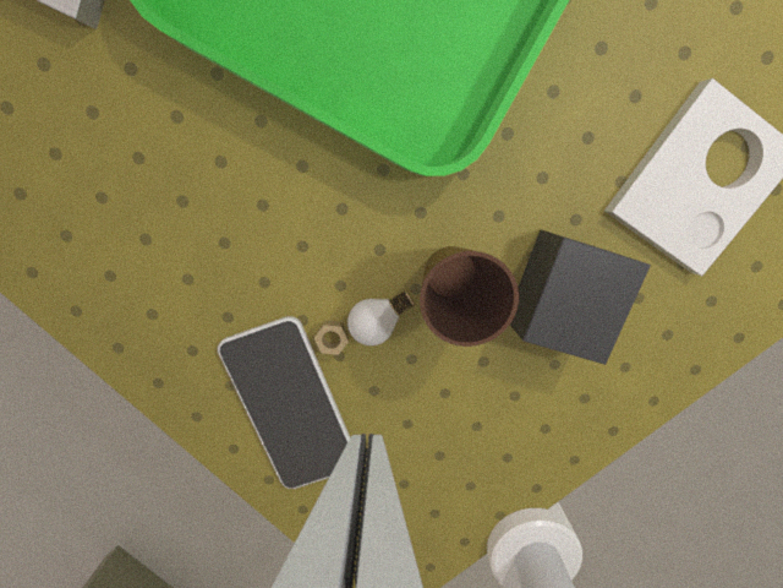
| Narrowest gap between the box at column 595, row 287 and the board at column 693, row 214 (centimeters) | 2.2 |
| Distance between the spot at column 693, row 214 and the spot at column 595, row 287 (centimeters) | 11.2 |
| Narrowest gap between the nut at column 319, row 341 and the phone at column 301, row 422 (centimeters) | 0.9 |
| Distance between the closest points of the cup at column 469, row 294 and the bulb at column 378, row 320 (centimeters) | 1.2 |
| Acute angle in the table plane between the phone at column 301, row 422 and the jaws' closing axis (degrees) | 71 |
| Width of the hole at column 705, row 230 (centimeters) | 3.0 |
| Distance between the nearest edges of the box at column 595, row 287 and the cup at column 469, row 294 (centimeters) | 3.0 |
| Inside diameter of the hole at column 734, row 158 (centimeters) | 4.5 |
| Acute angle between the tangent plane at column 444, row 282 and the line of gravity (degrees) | 90 |
